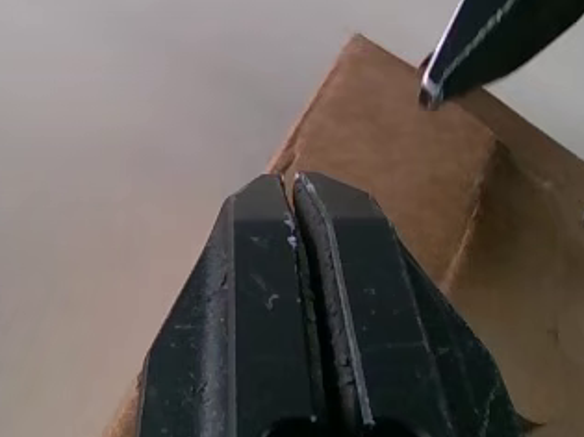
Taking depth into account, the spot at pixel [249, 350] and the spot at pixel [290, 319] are 0.5 centimeters apart.
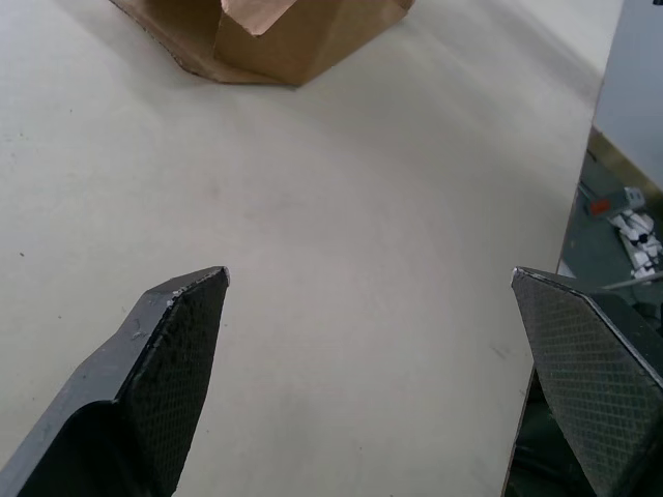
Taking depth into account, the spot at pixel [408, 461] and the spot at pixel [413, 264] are 7.7 centimeters apart.
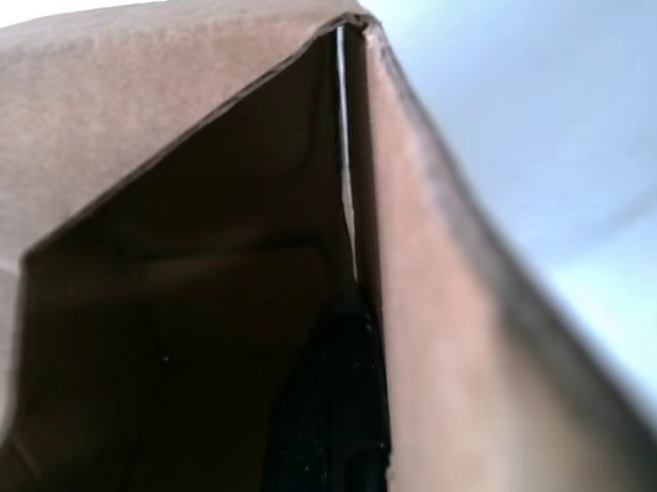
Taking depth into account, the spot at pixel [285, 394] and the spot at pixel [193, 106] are 4.2 centimeters apart.
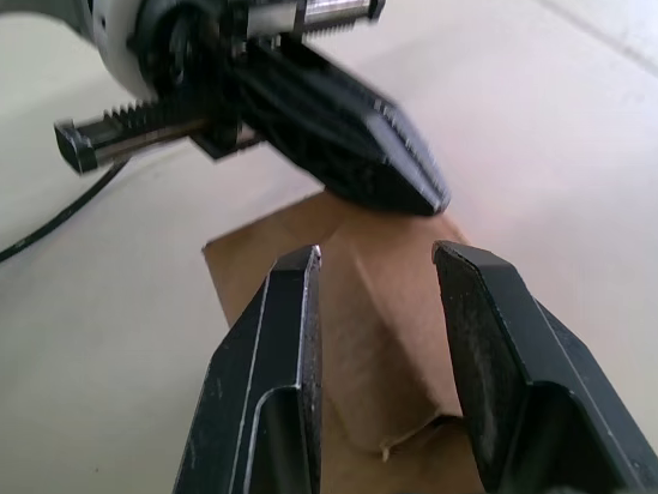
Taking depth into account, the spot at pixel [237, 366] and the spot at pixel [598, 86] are 24.7 centimeters apart.
